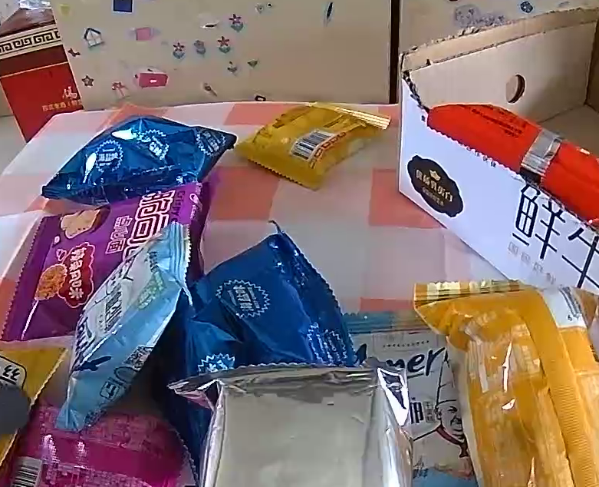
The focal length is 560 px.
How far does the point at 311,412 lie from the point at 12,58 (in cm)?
68.6

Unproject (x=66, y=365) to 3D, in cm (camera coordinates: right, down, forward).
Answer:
(-10.1, 4.9, 22.8)

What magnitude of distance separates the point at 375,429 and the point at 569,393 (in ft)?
0.277

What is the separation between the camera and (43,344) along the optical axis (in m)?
0.248

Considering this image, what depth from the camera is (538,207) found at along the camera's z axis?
23.3 cm

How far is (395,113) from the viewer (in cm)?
41.1

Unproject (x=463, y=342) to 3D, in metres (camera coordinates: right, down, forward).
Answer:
(0.060, 0.035, 0.201)

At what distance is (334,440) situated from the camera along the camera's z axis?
12.6 cm

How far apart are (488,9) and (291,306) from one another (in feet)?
0.926

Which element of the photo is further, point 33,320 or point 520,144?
point 33,320

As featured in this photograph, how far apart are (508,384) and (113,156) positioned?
0.242m

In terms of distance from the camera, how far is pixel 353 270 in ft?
0.950

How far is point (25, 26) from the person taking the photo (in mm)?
620

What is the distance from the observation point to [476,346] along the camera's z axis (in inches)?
7.63

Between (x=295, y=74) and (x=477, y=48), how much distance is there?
16.6 cm

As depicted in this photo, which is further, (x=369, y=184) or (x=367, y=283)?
(x=369, y=184)

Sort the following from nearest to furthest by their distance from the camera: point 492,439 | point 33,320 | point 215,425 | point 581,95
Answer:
point 215,425, point 492,439, point 33,320, point 581,95

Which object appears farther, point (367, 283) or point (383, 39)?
point (383, 39)

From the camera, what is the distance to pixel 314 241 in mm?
308

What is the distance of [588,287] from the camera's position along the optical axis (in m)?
0.224

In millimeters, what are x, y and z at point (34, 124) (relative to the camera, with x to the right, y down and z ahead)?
(-355, -176, 710)

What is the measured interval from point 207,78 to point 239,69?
28 mm

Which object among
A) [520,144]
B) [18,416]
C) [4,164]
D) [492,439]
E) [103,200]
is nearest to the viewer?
[18,416]
